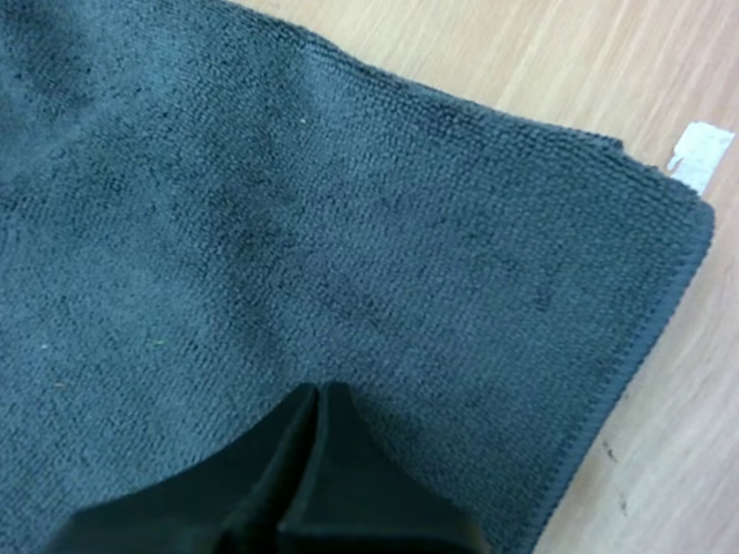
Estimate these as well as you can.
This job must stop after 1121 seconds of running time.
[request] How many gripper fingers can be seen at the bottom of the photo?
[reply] Two
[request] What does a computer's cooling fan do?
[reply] It moves air to carry heat away from the parts inside.
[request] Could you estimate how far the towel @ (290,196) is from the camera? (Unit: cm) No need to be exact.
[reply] ~13 centimeters
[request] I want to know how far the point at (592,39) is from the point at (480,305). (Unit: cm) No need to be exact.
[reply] ~9 centimeters
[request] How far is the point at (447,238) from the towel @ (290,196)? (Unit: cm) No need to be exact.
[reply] ~5 centimeters
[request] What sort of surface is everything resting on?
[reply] A light wood-grain surface
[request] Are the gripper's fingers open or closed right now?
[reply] Closed, tips together
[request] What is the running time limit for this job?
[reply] The running time limit is 1121 seconds.
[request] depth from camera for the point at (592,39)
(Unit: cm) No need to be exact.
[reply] ~14 centimeters
